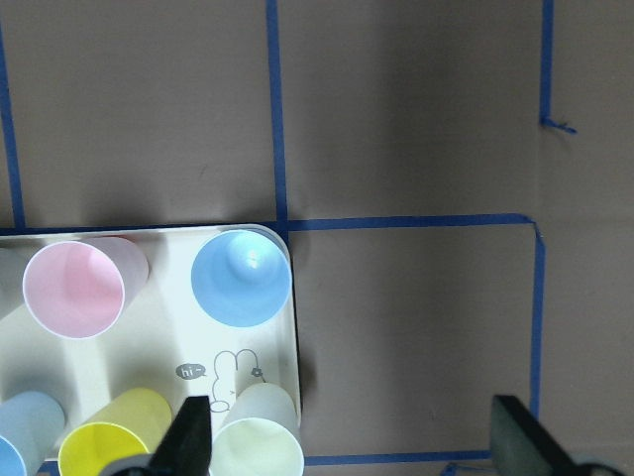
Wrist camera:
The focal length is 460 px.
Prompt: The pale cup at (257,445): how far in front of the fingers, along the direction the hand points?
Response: It's 25.7 centimetres.

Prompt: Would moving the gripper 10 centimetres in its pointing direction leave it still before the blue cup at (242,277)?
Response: yes

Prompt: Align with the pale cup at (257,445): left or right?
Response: My answer: left.

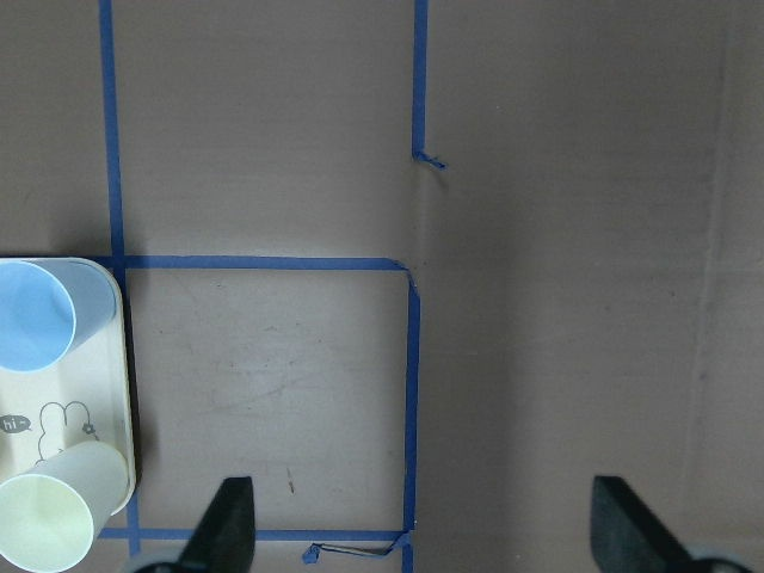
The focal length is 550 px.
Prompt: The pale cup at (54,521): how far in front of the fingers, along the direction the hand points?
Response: It's 25.8 centimetres.

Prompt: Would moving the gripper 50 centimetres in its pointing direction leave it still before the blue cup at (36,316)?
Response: no

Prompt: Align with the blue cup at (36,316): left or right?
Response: My answer: left.

